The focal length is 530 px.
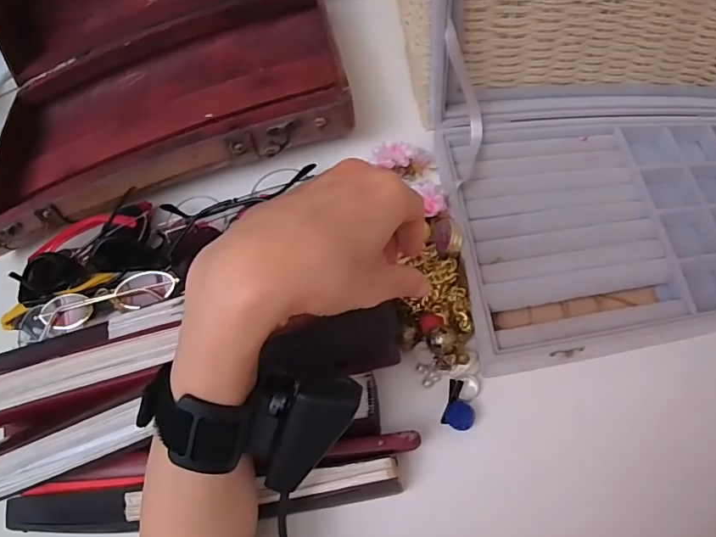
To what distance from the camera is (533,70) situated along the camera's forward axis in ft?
1.25

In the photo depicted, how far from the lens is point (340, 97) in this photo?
0.39 metres

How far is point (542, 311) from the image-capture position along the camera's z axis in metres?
0.35

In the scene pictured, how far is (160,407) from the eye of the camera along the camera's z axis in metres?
0.20

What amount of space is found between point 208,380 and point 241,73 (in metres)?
0.39

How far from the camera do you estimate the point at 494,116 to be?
0.40 meters

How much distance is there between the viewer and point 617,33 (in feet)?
1.14

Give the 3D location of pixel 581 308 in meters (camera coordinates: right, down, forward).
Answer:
(0.161, 0.027, 0.352)

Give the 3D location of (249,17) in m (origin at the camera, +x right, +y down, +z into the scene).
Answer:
(-0.132, -0.279, 0.530)

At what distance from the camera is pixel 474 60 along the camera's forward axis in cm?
37.4

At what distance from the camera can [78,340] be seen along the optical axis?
33.5cm

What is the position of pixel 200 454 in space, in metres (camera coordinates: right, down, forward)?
(-0.068, 0.075, 0.203)

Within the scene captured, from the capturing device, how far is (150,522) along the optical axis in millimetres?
228
